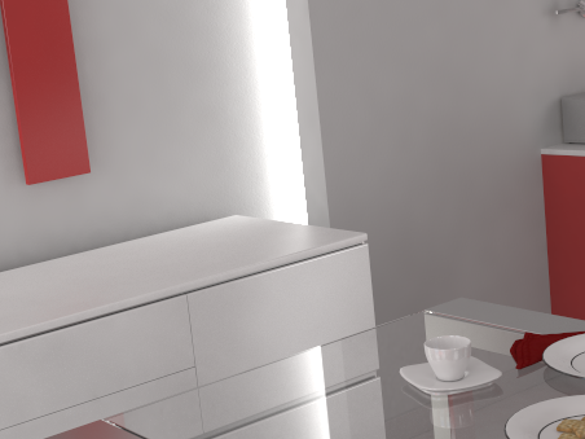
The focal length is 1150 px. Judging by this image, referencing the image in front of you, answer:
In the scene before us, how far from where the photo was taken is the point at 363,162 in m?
3.76

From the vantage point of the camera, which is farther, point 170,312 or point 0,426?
point 170,312

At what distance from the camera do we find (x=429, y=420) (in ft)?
4.73

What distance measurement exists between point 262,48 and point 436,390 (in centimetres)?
237

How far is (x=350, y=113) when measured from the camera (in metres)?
3.71

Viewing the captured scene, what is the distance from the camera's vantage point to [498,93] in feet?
13.6

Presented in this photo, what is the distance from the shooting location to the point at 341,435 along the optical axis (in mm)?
1417

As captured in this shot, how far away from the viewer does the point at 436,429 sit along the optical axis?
141 cm

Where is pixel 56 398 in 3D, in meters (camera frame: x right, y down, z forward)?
(-0.54, 0.41, 2.59)

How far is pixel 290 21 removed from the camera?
11.9 ft

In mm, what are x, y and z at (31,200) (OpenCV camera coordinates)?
(-749, -56, 3253)

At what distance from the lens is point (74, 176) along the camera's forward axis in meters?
3.33

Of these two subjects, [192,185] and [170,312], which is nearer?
[170,312]

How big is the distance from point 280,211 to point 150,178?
52 centimetres

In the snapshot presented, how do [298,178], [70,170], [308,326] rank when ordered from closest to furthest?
[308,326]
[70,170]
[298,178]

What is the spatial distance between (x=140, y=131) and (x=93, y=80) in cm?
22

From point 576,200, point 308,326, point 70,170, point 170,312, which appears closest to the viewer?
point 170,312

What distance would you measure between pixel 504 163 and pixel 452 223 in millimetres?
327

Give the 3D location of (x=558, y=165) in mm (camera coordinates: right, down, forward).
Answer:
(965, -198, 4258)

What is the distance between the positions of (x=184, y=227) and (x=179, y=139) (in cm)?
28

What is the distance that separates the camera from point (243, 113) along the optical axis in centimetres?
370

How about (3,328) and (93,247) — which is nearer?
(3,328)

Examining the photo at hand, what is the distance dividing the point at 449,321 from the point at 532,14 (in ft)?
8.56
